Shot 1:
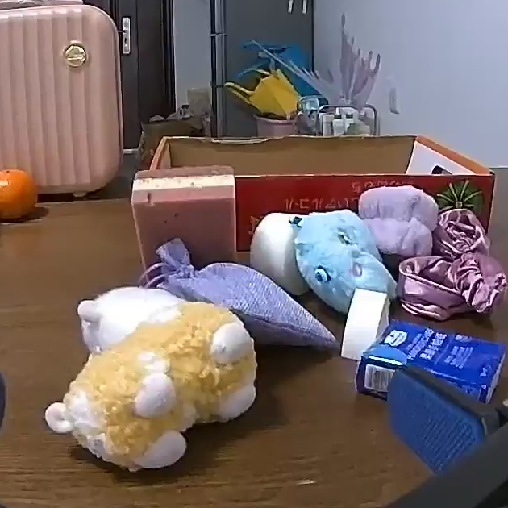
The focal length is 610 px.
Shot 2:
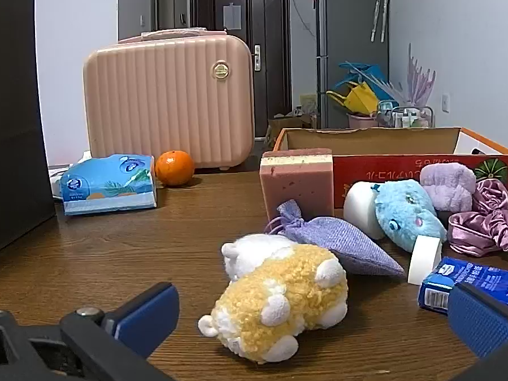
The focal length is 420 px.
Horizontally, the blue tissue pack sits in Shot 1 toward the right.
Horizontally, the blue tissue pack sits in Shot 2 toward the left.
